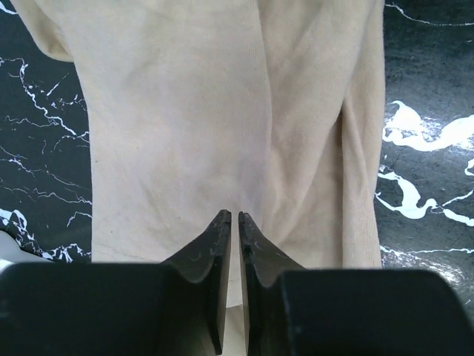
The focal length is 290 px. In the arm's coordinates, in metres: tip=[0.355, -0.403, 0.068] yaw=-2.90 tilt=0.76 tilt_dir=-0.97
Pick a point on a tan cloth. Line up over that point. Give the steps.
Tan cloth: pixel (235, 105)
Where the gripper would land: (254, 201)
Offset right in the picture ~ -0.009 m
Offset up in the picture ~ 0.060 m
Picture right, in the arm's axes = (cos(yaw), sin(yaw)) = (cos(-2.90), sin(-2.90)) = (-0.971, -0.239)
Picture up, in the arm's axes = (-sin(yaw), cos(yaw)) = (0.239, -0.971)
Move = offset right * picture right + offset up * picture up = -0.009 * (-0.971, -0.239) + 0.060 * (0.239, -0.971) = (0.023, -0.056) m
Target = tip + move = (0.355, -0.403) + (0.023, -0.056) = (0.378, -0.459) m
Length of the move = sqrt(0.023**2 + (-0.056)**2) = 0.061 m
Already lined up (within 0.02 m)? 0.061 >= 0.02, so no
